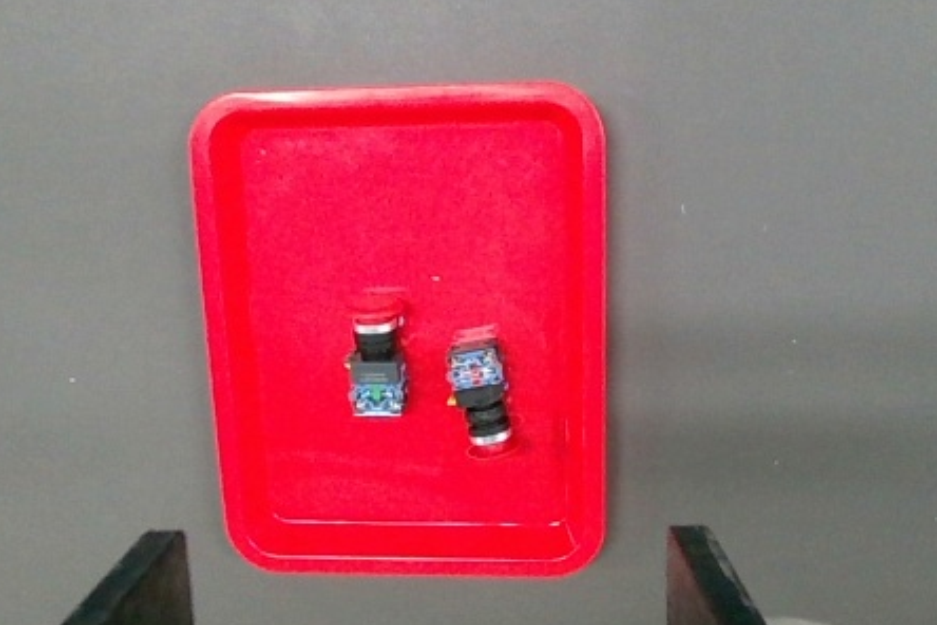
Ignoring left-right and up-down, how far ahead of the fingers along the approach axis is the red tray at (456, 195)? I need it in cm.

39.1 cm.

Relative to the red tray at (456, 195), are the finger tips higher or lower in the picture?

Lower.

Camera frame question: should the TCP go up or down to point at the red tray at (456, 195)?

Up.

